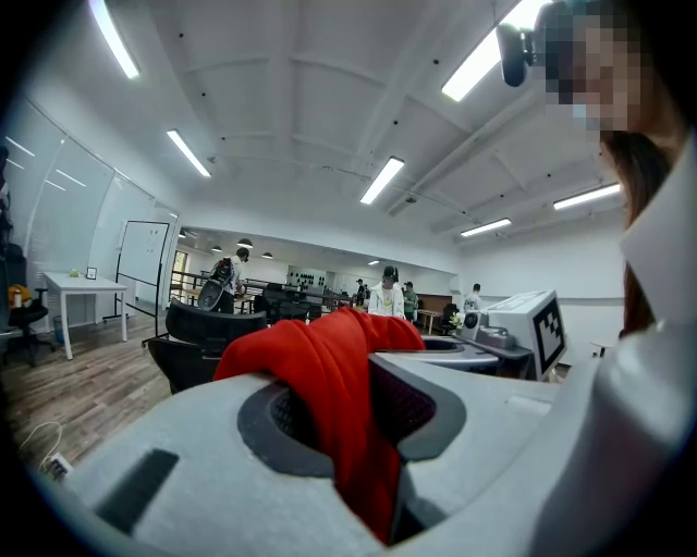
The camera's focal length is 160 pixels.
Operator: Estimate the distance from the camera to point <451, 184>. (in metres)
Robot: approximately 3.00 m
Operator: Please verify whether the lens is less than 4 m from point <453, 279>. Answer yes or no.
Robot: no
Operator: Nearer to camera: point <294, 177>, or point <334, 155>?
Robot: point <334, 155>
